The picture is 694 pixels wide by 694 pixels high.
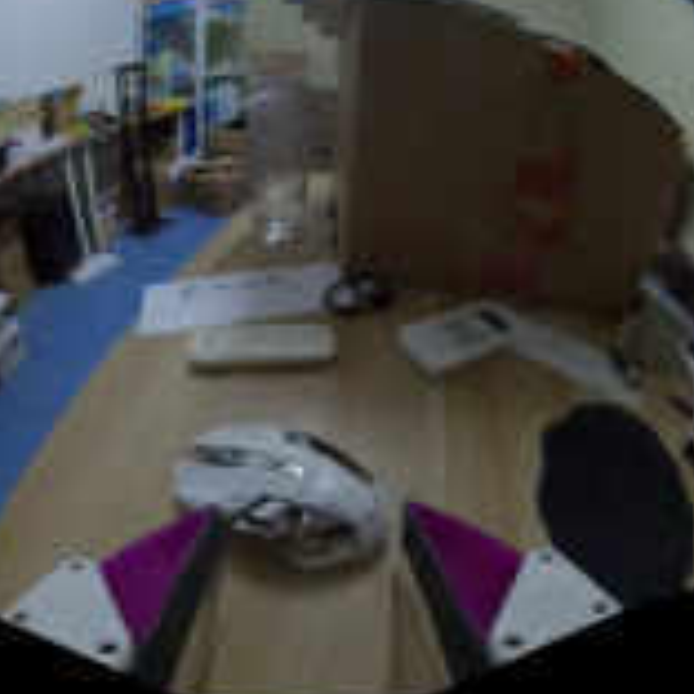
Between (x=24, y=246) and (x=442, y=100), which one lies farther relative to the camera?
(x=24, y=246)

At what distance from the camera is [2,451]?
87.6 centimetres

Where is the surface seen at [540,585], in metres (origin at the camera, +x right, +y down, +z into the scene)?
(0.055, 0.063, 0.081)

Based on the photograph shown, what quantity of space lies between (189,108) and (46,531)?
3170 mm

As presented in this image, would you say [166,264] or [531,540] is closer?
[531,540]

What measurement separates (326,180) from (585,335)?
1.879 feet

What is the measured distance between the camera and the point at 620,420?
29.7 centimetres

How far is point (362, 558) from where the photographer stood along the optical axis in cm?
19.7

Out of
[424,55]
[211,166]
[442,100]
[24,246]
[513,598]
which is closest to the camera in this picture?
[513,598]

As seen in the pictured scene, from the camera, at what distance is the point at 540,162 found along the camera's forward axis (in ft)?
1.050

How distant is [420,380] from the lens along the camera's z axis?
12.41 inches

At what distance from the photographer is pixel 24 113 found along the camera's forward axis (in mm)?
1219

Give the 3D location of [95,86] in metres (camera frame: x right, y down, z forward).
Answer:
(-1.778, -1.984, 1.913)

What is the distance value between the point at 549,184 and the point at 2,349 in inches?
66.75

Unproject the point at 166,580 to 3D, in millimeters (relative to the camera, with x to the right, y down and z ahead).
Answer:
(-50, 68, 88)

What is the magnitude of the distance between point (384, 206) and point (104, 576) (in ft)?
1.206

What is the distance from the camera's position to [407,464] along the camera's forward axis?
252 millimetres

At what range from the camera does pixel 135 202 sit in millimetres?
2071

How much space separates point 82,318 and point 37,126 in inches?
50.25

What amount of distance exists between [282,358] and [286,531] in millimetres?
152

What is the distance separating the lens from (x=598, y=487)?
0.240 meters

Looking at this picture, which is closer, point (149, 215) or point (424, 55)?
point (424, 55)

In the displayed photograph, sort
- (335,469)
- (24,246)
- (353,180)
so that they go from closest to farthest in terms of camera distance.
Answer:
(335,469) → (353,180) → (24,246)
